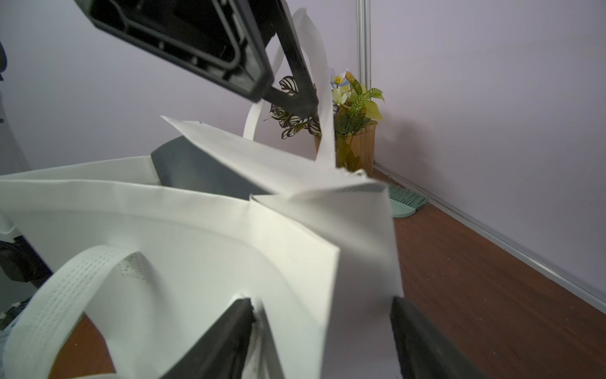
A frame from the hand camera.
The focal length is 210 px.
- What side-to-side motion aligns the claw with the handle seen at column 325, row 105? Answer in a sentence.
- With respect to the gripper tips, the lateral displacement of the handle seen at column 325, row 105 is 0.9 cm right.
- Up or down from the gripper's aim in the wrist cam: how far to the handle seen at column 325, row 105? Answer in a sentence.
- The up/down offset of the handle seen at column 325, row 105 from the tool axis, in the end effector's frame, is 7.0 cm up.
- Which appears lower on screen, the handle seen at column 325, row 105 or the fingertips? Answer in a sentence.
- In the image, the fingertips appear lower than the handle seen at column 325, row 105.
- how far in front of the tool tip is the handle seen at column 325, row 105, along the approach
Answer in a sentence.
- The fingertips would come level with the handle seen at column 325, row 105 after a forward move of 10.2 cm.
